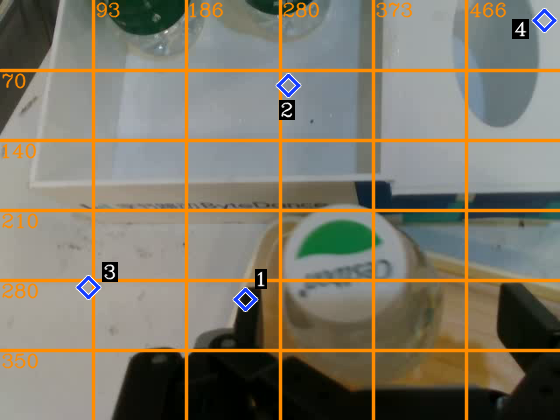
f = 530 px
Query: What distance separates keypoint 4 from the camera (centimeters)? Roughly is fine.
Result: 26
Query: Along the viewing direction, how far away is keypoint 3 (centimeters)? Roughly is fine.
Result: 36
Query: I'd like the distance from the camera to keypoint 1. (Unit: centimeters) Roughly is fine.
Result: 16
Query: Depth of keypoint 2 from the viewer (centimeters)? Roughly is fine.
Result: 36
